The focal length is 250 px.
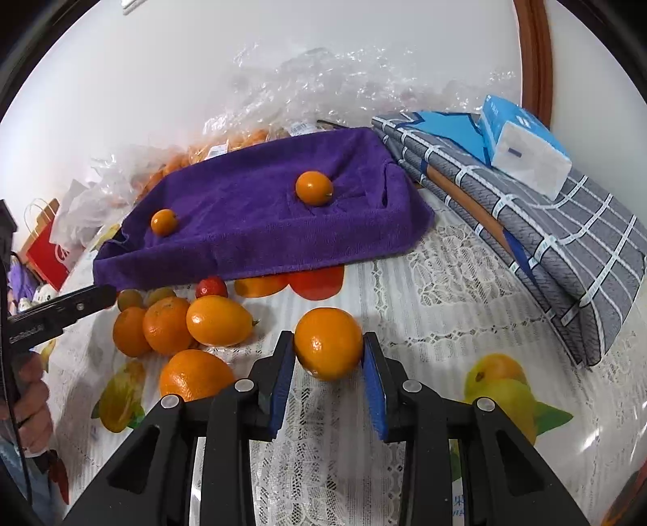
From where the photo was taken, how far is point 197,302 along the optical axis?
0.449 feet

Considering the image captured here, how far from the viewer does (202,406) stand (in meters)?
0.068

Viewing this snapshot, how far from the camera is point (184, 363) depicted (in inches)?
3.95

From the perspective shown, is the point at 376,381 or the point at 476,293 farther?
the point at 476,293

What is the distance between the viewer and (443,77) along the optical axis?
32.3cm

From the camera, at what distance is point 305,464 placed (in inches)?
3.62

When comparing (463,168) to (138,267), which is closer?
(463,168)

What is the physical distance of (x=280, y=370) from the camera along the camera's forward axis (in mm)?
87

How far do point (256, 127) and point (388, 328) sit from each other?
0.402 m

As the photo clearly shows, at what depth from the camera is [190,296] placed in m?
0.180

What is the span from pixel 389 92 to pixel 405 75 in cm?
5.4

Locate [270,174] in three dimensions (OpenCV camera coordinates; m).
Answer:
(-0.072, -0.126, 0.289)

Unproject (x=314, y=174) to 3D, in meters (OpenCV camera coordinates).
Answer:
(-0.012, -0.089, 0.209)

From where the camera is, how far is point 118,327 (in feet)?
0.437

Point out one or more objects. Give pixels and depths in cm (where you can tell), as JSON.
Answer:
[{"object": "white lace cloth", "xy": [445, 291]}, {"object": "red paper bag", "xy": [48, 254]}, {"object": "folded grey checked fabric", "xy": [557, 251]}, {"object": "small red fruit", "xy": [210, 286], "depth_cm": 15.5}, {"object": "clear plastic bags", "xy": [299, 89]}, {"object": "purple towel", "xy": [259, 226], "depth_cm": 15.9}]

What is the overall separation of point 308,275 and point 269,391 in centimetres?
10.7

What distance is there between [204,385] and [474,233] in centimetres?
20.8

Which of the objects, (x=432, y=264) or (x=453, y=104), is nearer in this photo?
(x=432, y=264)
